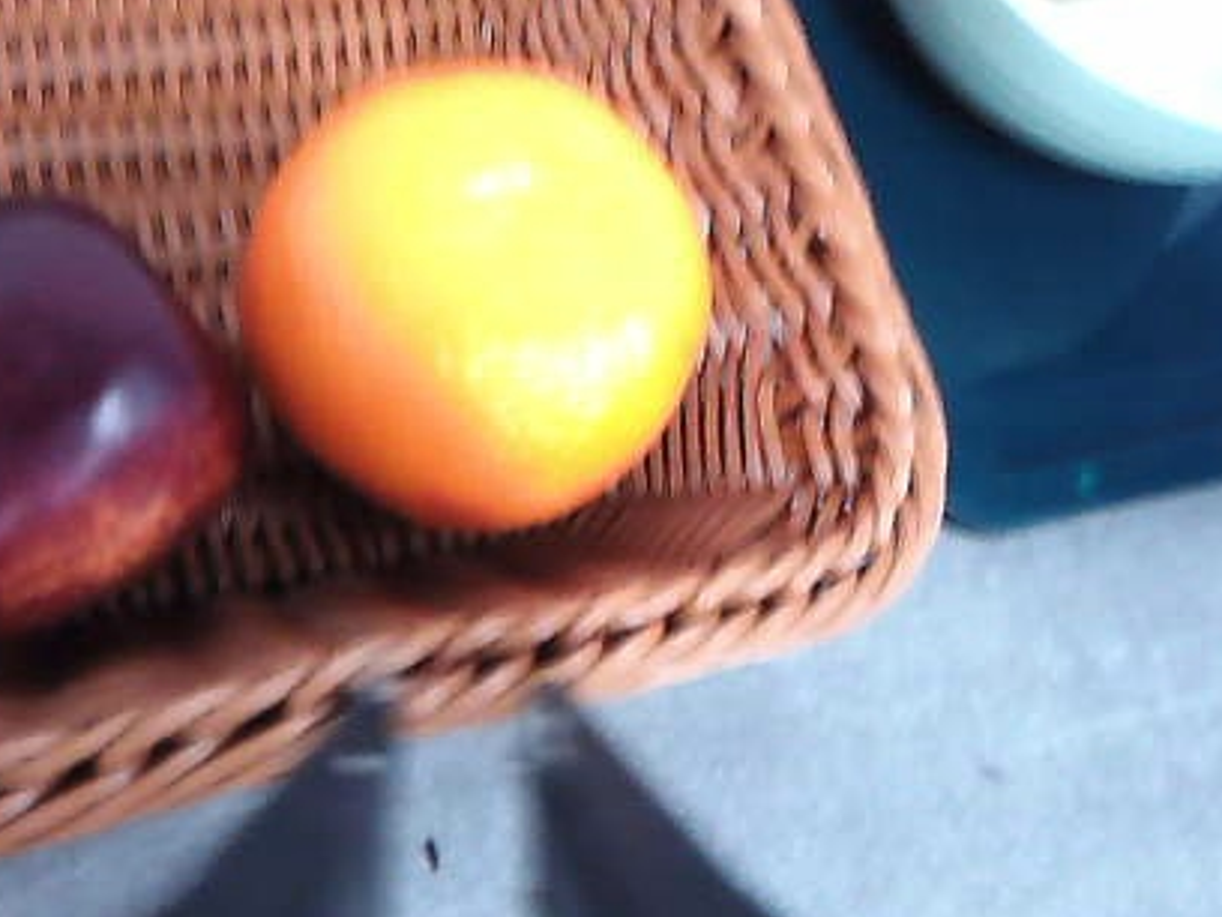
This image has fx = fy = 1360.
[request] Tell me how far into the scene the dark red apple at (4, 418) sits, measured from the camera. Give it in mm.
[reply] 182
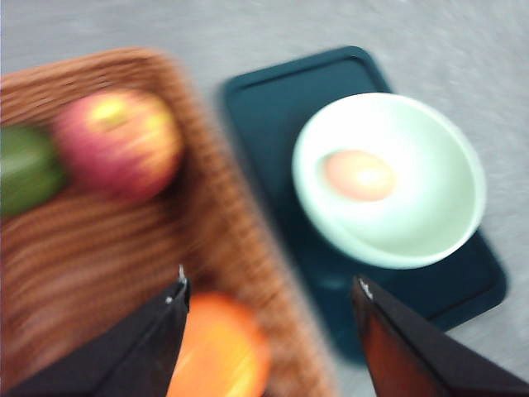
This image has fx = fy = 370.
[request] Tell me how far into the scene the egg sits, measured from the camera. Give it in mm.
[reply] 323
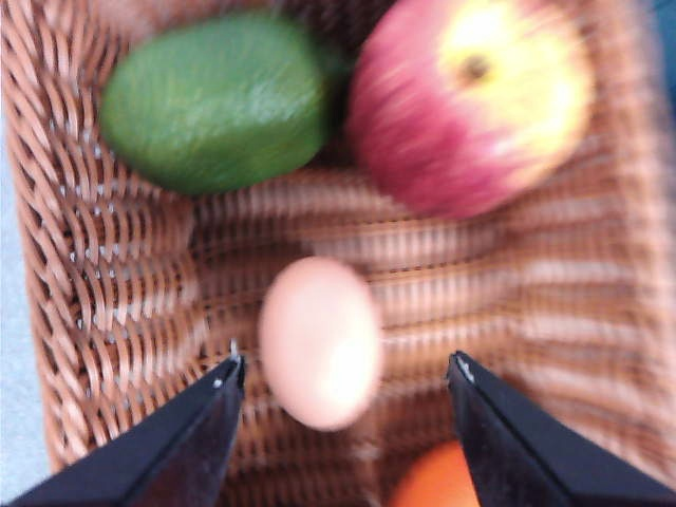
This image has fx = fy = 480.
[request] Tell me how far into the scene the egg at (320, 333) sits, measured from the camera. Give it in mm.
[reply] 161
